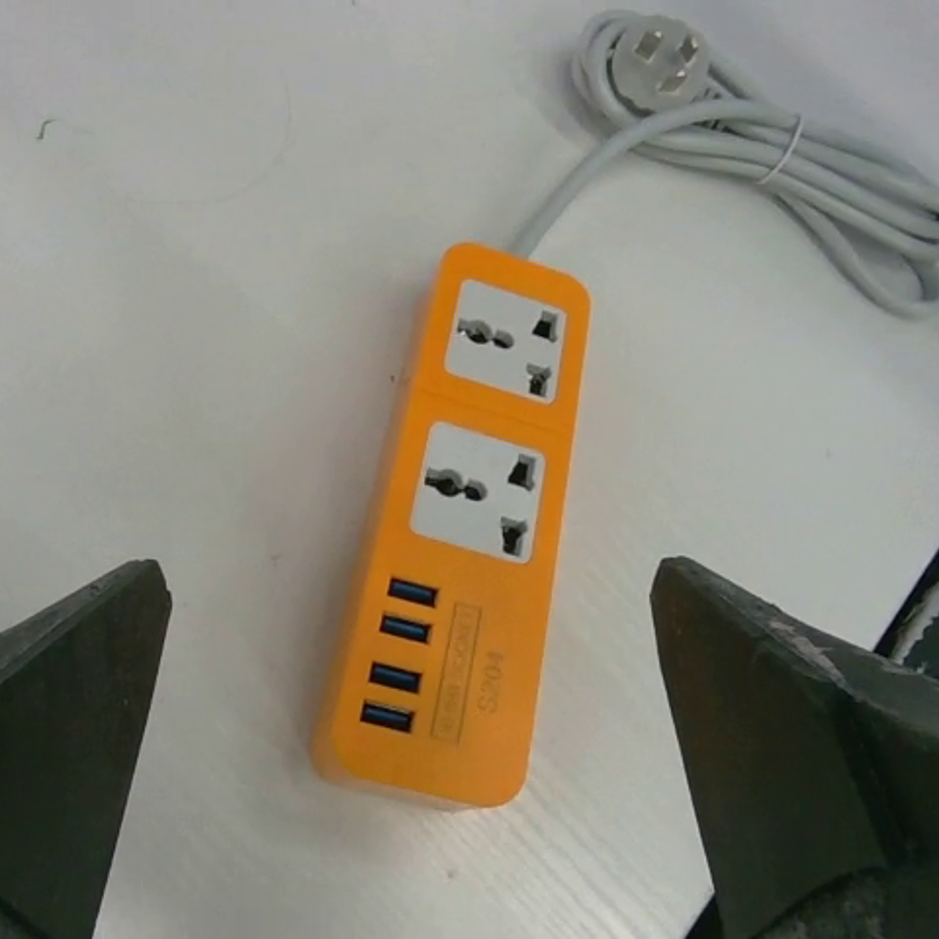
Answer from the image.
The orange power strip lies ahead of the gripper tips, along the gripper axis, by 48 mm.
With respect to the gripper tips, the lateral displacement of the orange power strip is 14 mm right.
